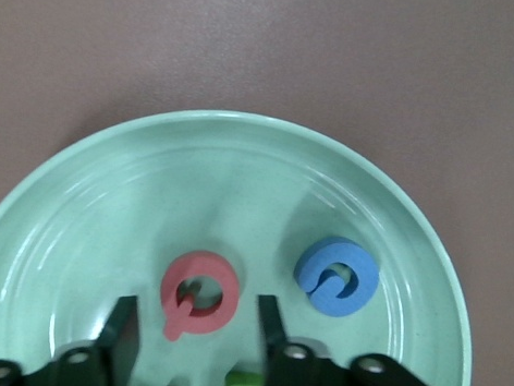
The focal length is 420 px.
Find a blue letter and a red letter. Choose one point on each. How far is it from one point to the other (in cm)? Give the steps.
Blue letter: pixel (335, 276), depth: about 17.1 cm
Red letter: pixel (199, 292), depth: about 17.8 cm
Offset across the image: about 5.7 cm
Depth offset = 17.8 - 17.1 = 0.7 cm
Distance = sqrt(offset across the image^2 + depth offset^2) = sqrt(5.7^2 + 0.7^2) = 5.7 cm
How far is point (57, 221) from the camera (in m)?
0.17
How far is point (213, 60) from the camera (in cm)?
16.8
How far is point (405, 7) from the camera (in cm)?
16.6
